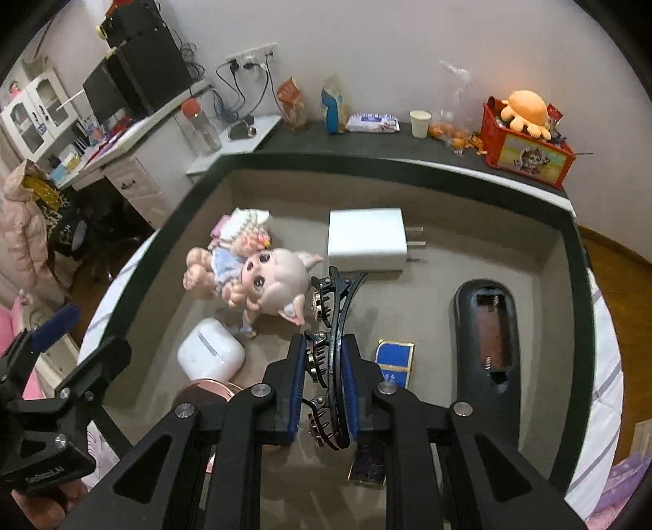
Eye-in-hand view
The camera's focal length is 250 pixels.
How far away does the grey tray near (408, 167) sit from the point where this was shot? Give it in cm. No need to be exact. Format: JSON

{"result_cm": 14}

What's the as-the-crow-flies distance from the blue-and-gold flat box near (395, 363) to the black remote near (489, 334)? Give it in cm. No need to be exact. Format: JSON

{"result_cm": 6}

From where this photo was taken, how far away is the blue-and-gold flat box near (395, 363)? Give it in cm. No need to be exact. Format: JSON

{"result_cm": 12}

